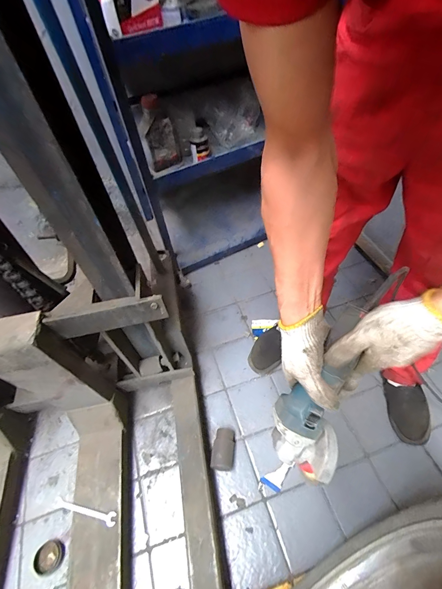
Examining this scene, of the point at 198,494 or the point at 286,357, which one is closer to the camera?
the point at 286,357

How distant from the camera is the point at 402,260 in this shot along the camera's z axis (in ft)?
2.282

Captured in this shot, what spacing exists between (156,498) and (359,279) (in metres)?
1.038

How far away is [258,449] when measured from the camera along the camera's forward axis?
2.678ft

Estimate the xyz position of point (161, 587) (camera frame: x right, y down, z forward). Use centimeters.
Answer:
(-13.8, 67.7, 66.3)

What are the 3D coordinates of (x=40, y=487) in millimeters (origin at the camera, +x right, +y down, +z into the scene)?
(-502, 540, 798)

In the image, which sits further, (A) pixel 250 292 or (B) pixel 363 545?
(A) pixel 250 292

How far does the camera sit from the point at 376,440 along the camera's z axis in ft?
2.668

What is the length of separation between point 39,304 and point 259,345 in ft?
2.155

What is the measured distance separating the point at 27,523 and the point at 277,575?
0.648 metres

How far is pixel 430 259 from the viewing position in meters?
0.610

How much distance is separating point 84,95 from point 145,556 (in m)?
1.023

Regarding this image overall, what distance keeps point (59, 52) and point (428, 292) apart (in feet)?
2.176

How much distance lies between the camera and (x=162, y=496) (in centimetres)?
76.5

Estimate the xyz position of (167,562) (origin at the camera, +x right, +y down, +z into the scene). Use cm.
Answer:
(-12.8, 64.3, 68.7)

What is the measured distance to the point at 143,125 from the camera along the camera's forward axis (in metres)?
0.887

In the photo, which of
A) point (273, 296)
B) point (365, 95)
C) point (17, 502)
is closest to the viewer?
point (365, 95)

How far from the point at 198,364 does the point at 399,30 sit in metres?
0.899

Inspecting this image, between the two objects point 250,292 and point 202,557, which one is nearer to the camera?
point 202,557

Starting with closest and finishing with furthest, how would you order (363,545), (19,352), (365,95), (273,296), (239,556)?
(365,95), (19,352), (363,545), (239,556), (273,296)

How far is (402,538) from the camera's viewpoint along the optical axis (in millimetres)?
533

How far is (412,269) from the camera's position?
2.191ft

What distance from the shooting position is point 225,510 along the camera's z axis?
740 mm
